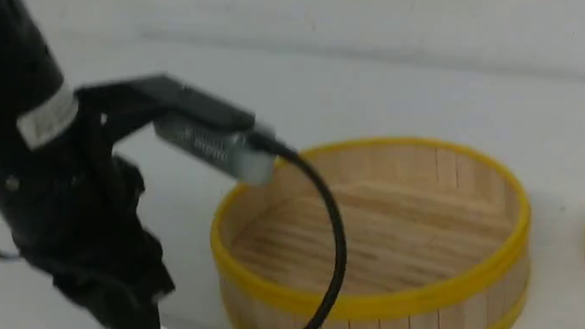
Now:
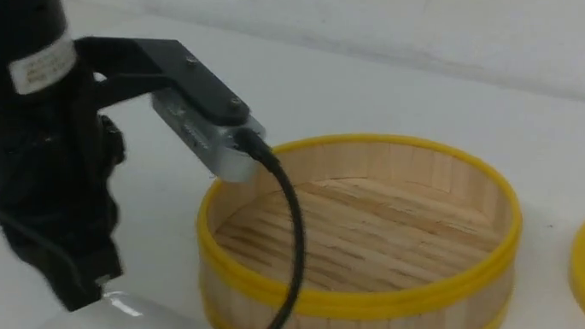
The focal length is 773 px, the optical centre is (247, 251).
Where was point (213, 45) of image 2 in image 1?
[214, 61]
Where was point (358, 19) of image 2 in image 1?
[354, 22]
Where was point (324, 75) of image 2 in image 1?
[326, 80]
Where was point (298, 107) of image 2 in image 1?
[303, 114]
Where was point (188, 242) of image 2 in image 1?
[206, 256]
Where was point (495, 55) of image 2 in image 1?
[494, 45]
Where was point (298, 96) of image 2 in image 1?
[302, 103]
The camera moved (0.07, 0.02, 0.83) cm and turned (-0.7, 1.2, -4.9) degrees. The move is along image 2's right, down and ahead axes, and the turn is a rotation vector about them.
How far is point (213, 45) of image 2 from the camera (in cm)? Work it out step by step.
In image 1: (214, 61)
Lens distortion: small
With the camera's turn undone = (214, 61) rotated by (0.7, -1.2, 4.9) degrees = (214, 48)
Disparity in y = 48 - 45 = 3 px, too small to triangulate
Depth by eye ≈ 89.6 cm
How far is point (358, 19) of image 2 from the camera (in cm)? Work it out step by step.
In image 1: (354, 22)
Lens distortion: small
With the camera's turn undone = (354, 22) rotated by (0.7, -1.2, 4.9) degrees = (357, 22)
Disparity in y = 22 - 19 = 3 px, too small to triangulate
Depth by eye ≈ 81.8 cm
